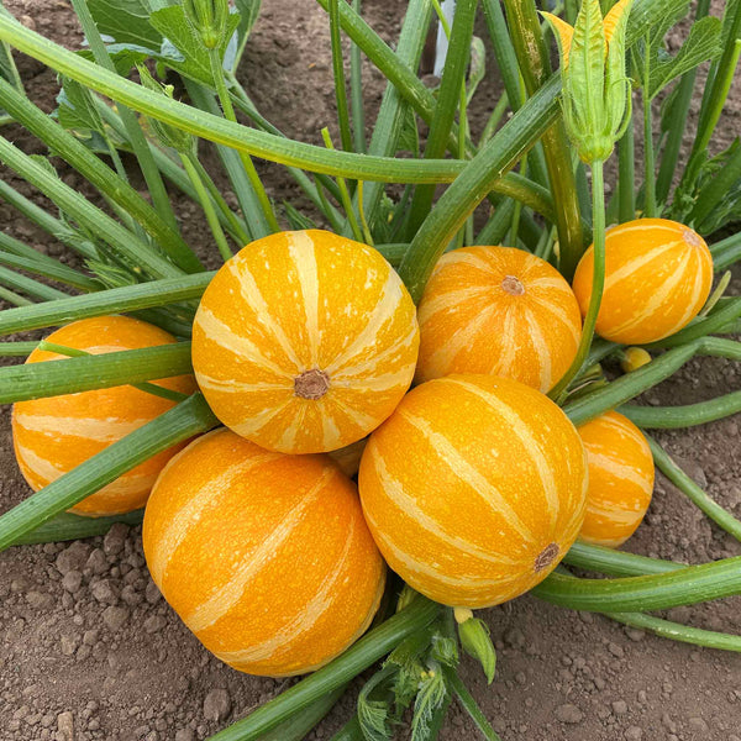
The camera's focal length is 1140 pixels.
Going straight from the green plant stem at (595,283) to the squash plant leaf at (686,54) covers 0.29 m.
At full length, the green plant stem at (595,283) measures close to 0.15 m.
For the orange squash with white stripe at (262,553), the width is 0.14 m.
